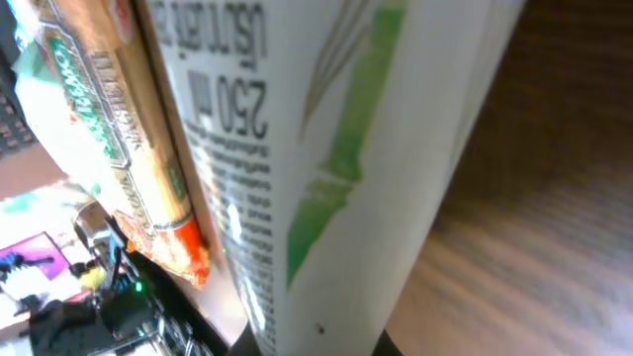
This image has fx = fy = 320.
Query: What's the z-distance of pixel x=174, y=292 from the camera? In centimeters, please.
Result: About 45.5 centimeters.
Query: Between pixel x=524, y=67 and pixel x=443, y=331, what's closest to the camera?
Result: Pixel x=524, y=67.
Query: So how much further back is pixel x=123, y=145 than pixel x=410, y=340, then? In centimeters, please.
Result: About 6.6 centimeters.
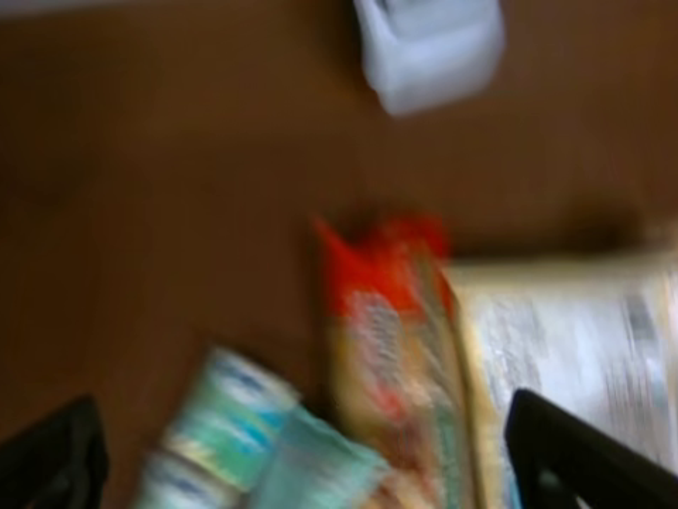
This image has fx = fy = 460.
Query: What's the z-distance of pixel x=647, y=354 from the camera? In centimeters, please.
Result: About 30.3 centimeters.
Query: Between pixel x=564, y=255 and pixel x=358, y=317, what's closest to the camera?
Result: Pixel x=358, y=317.
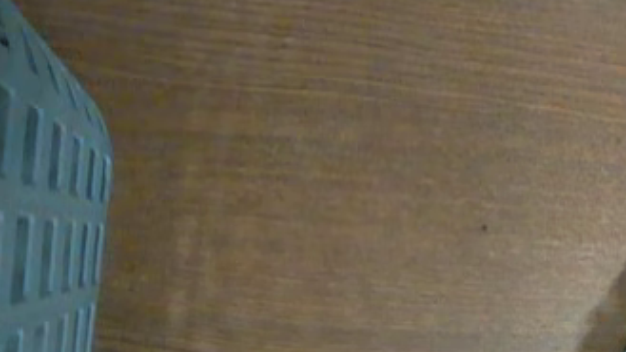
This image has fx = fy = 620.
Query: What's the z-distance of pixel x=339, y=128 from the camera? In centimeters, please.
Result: About 35.4 centimeters.
